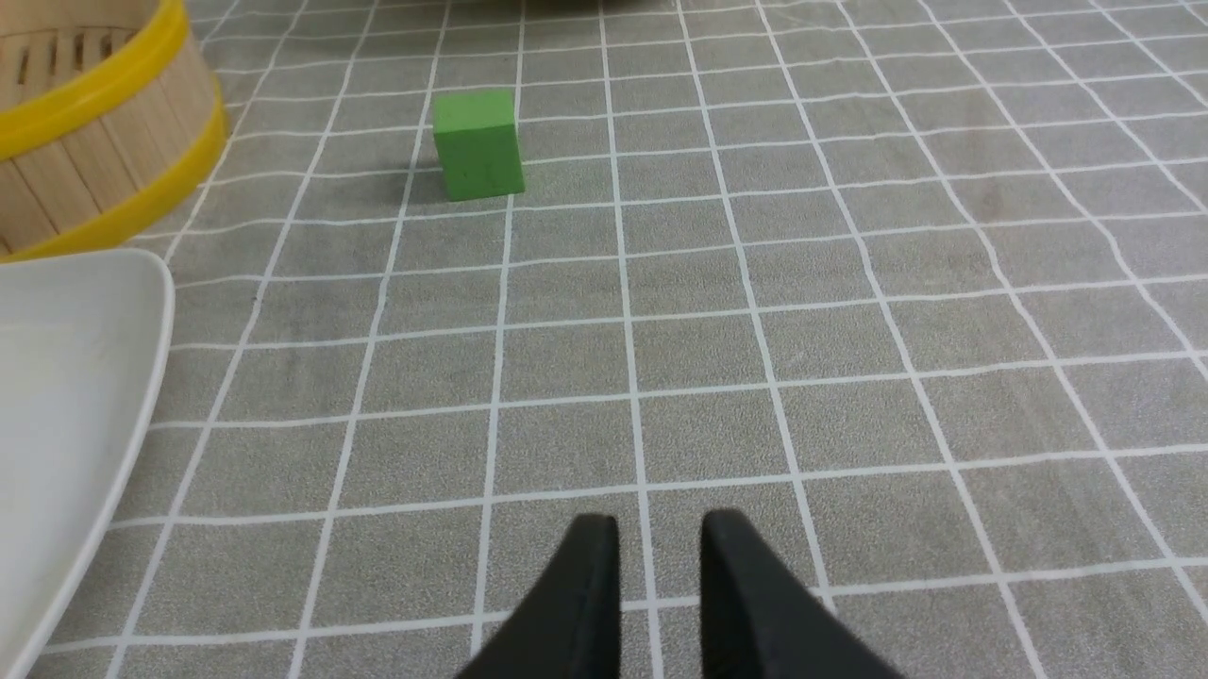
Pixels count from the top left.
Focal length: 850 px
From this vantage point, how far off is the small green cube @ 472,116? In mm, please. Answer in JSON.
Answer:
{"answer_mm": 354}
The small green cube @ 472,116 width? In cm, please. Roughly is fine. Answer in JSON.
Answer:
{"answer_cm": 3}
